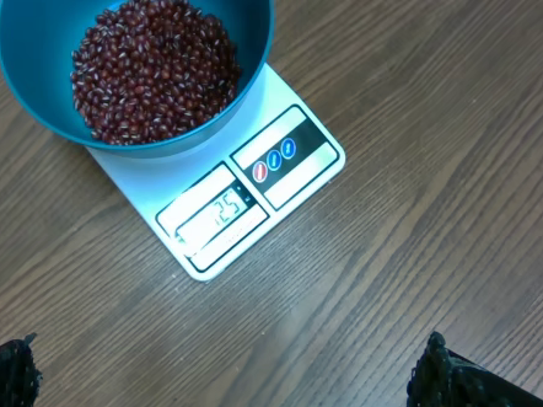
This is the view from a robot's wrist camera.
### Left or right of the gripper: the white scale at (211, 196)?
Left, judging by the image.

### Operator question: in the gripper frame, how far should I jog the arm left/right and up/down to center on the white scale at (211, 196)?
Move the gripper 0.6 in left and 1.6 in down.

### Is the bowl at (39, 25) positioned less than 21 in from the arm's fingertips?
yes

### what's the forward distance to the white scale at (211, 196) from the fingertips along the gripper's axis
About 8.1 in, forward only.

